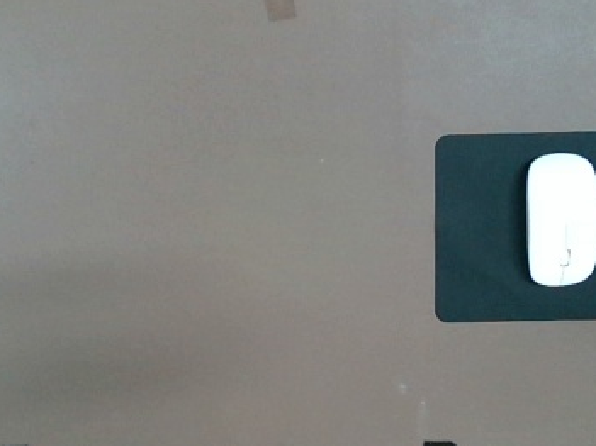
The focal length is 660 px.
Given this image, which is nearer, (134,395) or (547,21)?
(547,21)

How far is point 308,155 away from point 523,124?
18.2 cm

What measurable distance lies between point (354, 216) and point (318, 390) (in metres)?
0.159

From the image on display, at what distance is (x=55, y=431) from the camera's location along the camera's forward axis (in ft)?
1.946

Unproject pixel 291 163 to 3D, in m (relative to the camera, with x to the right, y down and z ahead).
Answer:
(-0.006, -0.051, 0.560)

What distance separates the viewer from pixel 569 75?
1.805 feet

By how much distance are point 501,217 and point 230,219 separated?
0.232 meters

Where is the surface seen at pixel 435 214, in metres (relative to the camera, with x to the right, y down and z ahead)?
(0.117, -0.007, 0.567)

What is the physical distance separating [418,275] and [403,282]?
0.56 inches

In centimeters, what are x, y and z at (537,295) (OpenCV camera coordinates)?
(20.7, 6.3, 57.8)

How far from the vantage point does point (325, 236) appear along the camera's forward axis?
0.569 meters

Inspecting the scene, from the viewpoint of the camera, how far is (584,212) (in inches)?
21.61

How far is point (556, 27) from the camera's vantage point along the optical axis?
544 millimetres

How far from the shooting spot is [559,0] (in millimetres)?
541

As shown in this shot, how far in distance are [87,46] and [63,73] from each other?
0.031 m

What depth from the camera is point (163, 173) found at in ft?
1.837

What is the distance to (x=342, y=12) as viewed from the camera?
21.32 inches

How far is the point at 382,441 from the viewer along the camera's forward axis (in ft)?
1.955

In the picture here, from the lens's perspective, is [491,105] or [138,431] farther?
[138,431]

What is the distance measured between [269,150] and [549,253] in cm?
24.9
